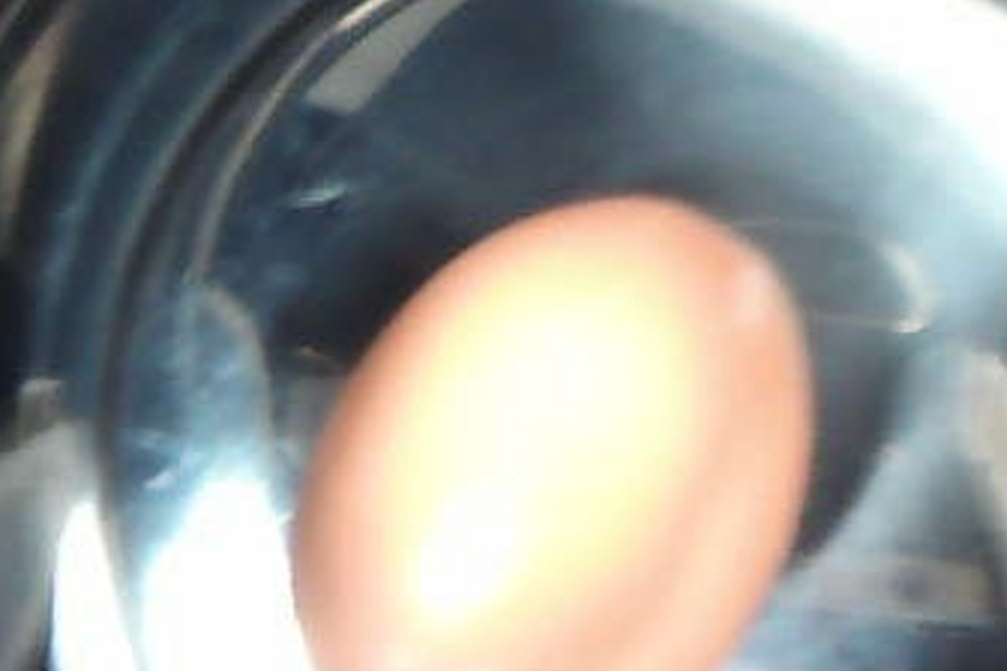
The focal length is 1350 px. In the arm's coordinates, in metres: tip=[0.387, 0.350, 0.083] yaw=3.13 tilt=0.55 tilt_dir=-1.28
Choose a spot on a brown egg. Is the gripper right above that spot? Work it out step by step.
Brown egg: pixel (558, 471)
Spot straight below the gripper: (538, 421)
Gap right in the picture ≈ 0.006 m
Gap up in the picture ≈ -0.003 m
Picture right, in the arm's axes = (cos(yaw), sin(yaw)) = (cos(3.13), sin(3.13)) = (-1.000, 0.012)
Picture up, in the arm's axes = (-sin(yaw), cos(yaw)) = (-0.012, -1.000)
Move = gap right × picture right + gap up × picture up = 0.006 × (-1.000, 0.012) + (-0.003) × (-0.012, -1.000) = (-0.006, 0.003) m
Target = tip + move = (0.387, 0.350) + (-0.006, 0.003) = (0.381, 0.353) m
Distance to move = √((-0.006)² + 0.003²) = 0.007 m
Lined up (within 0.02 m)? 0.007 < 0.02, so yes
